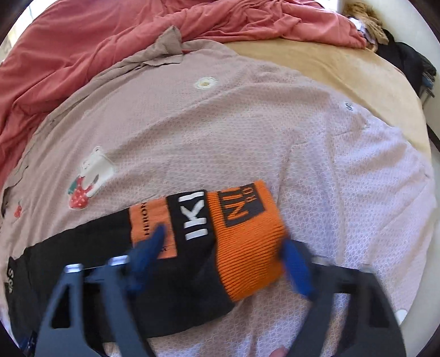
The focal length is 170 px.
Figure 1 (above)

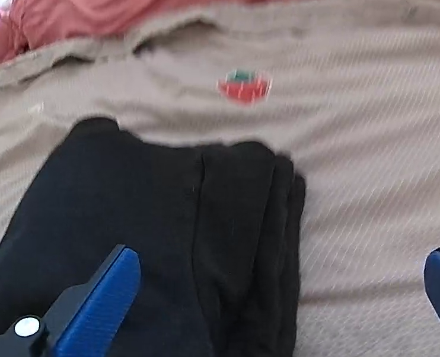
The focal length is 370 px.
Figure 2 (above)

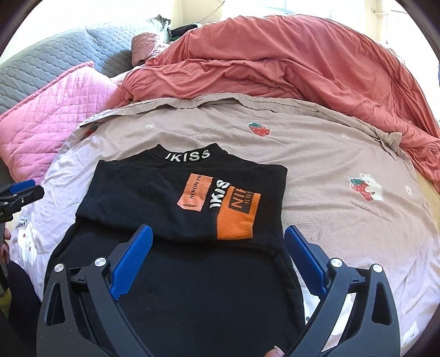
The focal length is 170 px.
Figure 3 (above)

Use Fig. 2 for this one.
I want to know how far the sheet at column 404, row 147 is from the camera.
~26.0 centimetres
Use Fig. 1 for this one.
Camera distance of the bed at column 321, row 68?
~25.0 centimetres
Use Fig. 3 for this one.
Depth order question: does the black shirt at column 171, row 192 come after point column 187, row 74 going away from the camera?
nope
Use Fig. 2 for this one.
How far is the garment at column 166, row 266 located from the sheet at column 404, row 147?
~20.1 centimetres
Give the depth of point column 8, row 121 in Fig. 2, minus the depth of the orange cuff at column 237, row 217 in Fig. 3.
22.8 centimetres
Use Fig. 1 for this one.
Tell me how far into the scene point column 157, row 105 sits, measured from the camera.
~22.4 centimetres
